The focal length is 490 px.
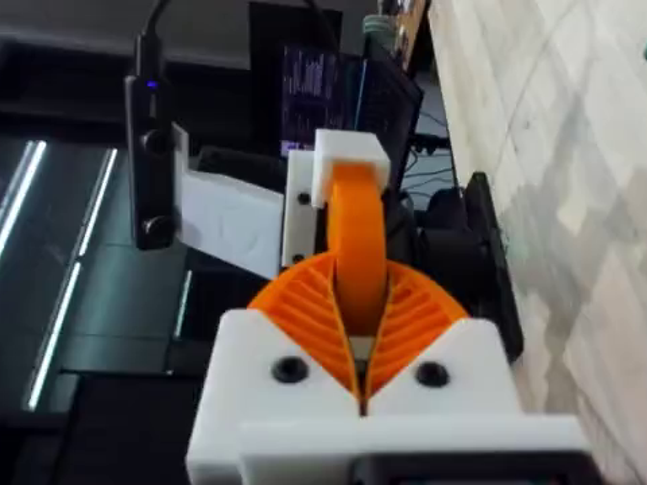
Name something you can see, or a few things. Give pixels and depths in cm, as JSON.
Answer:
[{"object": "lit screen", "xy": [318, 86], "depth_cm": 112.0}]

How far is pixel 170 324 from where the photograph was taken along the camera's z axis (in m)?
2.957

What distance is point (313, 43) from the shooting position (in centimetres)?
190.6

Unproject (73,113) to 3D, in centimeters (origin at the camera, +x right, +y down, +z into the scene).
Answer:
(-156.9, -81.2, 317.9)

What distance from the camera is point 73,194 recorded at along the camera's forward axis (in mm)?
3161

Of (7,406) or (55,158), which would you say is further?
(55,158)

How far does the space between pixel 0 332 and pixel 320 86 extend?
2.430 meters

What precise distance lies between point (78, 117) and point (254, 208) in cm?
330.3

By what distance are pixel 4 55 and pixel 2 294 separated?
61.95 inches

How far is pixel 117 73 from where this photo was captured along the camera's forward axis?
3417 millimetres

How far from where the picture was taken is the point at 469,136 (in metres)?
0.559

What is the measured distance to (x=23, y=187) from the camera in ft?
10.184

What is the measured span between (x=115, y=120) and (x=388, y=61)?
2675 mm

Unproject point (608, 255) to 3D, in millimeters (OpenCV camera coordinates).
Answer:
(172, 8, 289)

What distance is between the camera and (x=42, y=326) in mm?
2732

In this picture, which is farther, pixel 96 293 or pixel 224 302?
pixel 224 302

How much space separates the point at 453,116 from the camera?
0.626m

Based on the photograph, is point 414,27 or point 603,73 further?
point 414,27
